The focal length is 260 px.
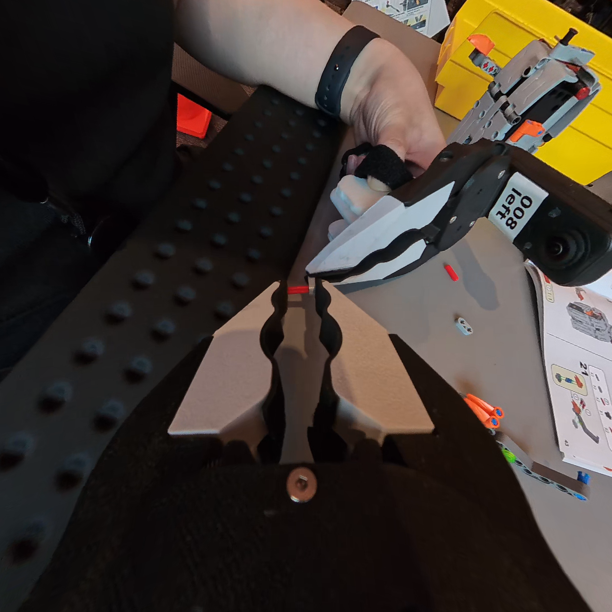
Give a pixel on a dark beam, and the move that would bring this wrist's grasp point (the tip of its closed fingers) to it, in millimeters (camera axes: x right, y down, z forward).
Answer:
[546,477], offset (157, 124, 13)

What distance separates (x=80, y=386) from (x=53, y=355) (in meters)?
0.02

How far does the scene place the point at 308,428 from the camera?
154mm

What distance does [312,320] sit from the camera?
18.4 cm

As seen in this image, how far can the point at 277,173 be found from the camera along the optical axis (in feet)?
0.68

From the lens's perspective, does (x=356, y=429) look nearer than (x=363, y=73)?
Yes

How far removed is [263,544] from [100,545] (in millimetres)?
30

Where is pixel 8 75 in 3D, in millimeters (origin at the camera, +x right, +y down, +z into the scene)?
(-118, -92, 102)

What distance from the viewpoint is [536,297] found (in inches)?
9.96

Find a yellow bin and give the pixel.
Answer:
(527,37)

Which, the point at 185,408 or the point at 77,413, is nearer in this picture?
the point at 185,408

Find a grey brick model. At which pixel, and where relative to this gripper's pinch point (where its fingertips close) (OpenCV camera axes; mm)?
(536, 86), offset (196, -172, 64)

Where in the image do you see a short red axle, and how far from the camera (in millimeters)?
(297,290), 150 millimeters

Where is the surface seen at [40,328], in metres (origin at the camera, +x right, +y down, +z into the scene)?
(-0.147, 0.013, 0.142)

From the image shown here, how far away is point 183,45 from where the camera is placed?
0.842 feet

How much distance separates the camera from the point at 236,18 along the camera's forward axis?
8.70 inches

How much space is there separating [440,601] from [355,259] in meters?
0.14

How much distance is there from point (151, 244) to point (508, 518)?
18.5 centimetres

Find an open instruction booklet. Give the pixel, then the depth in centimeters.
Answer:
(579, 381), 22.4 centimeters

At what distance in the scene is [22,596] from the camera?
8.8cm

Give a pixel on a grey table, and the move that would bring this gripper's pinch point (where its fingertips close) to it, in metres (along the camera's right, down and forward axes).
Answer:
(414, 331), offset (0.088, 0.033, 0.051)

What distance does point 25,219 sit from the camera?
0.12m

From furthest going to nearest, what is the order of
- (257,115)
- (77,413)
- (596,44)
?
(596,44) > (257,115) > (77,413)
